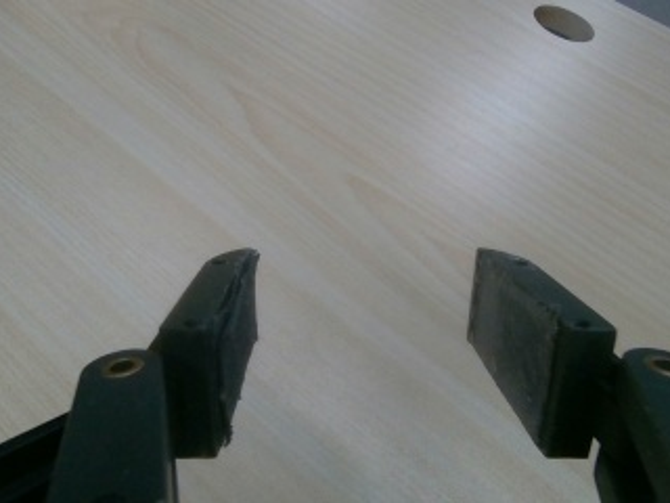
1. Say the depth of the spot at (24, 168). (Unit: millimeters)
197 millimeters.
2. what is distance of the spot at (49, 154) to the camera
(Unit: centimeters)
20 centimeters.
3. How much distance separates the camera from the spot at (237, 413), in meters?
0.16 meters.
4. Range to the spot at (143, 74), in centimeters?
24 centimeters.
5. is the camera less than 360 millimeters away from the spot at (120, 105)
Yes.
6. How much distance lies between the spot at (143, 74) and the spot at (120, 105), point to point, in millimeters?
27 millimeters.
